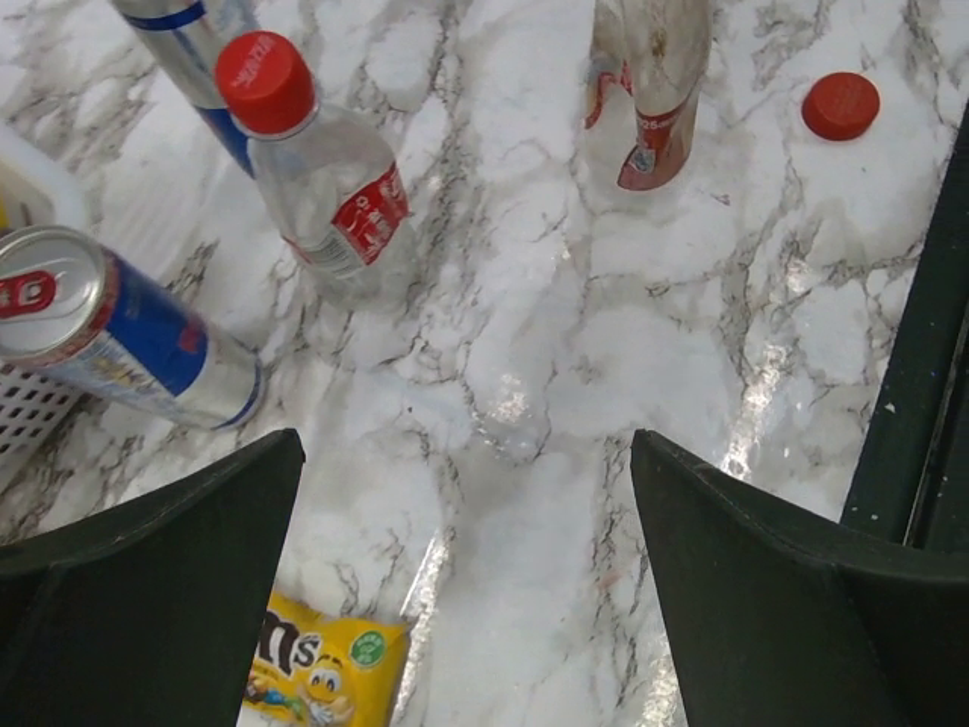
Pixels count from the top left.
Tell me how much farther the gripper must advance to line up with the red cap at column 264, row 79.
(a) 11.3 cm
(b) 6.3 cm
(a) 11.3 cm
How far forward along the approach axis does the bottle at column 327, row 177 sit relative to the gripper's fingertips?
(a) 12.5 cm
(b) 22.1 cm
(a) 12.5 cm
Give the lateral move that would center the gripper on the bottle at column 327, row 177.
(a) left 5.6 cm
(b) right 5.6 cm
(a) left 5.6 cm
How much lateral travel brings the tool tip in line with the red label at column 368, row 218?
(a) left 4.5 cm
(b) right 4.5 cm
(a) left 4.5 cm
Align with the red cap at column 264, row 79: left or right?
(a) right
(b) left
(b) left
